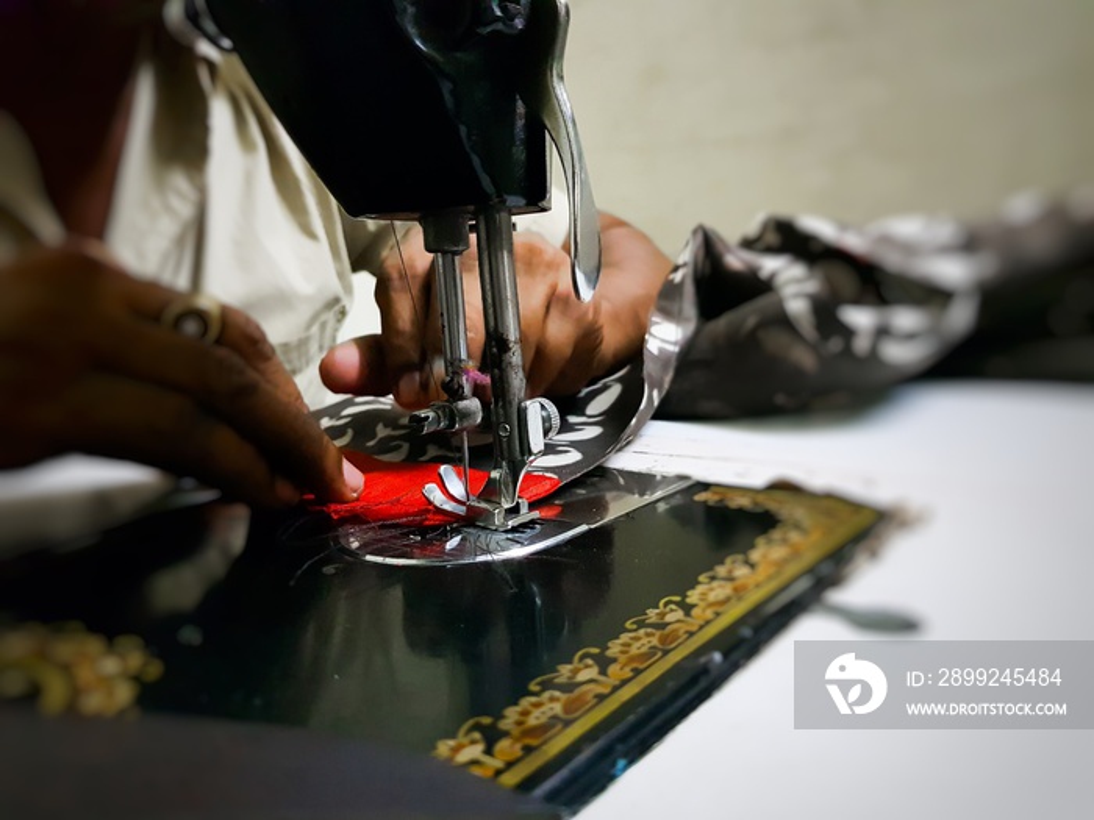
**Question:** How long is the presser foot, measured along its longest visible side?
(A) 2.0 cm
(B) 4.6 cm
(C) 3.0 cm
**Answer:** C

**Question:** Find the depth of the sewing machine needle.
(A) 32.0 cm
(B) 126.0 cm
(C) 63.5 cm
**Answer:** A

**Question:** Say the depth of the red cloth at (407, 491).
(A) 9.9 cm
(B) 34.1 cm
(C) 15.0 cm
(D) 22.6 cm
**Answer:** B

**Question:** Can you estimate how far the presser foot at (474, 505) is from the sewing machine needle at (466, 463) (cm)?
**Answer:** 1.1 cm.

